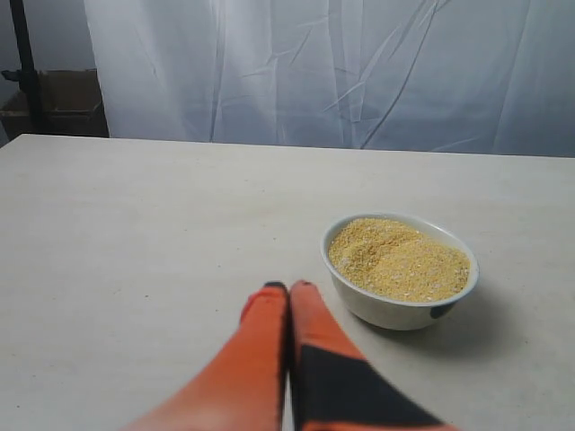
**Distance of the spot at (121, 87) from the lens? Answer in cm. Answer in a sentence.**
By my estimate, the spot at (121, 87) is 77.8 centimetres from the camera.

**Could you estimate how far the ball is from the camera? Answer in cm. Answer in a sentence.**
I'd need a view that shows the ball, and this one doesn't.

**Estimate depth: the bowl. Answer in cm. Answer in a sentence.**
In this image, the depth of the bowl is roughly 36.5 centimetres.

